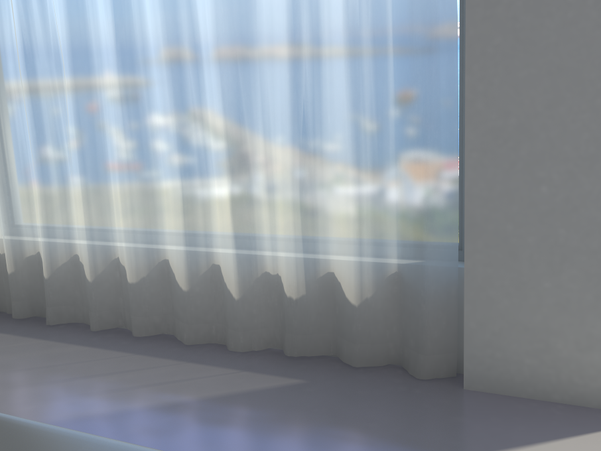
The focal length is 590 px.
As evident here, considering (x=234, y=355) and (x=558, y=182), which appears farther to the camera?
(x=234, y=355)

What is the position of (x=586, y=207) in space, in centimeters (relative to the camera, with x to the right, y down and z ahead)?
(107, -7, 218)

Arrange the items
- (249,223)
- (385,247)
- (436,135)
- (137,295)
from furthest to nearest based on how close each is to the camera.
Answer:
(137,295), (249,223), (385,247), (436,135)

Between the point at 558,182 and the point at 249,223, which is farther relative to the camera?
the point at 249,223

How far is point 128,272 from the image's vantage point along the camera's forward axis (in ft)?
10.7

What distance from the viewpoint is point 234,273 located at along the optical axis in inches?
115

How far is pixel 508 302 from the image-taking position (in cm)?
237

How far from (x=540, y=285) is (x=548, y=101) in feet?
2.34

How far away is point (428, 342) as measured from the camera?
2575mm

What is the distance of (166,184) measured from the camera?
309 centimetres

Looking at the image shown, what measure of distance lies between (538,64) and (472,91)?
253 millimetres

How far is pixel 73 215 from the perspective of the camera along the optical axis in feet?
11.3

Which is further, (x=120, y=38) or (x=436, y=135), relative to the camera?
(x=120, y=38)

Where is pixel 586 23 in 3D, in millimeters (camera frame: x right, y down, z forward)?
(1017, -719, 2075)

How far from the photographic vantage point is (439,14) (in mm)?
2335

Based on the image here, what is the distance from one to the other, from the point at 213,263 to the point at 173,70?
0.99 metres

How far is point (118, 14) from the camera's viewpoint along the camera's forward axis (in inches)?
117

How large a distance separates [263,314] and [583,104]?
5.71ft

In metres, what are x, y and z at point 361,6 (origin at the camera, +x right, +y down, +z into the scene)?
(0.26, -0.92, 2.46)

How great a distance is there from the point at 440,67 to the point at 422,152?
0.35 metres

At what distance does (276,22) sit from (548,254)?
1528 millimetres

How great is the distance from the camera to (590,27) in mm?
2072

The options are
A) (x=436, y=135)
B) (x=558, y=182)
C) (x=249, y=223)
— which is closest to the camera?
(x=558, y=182)
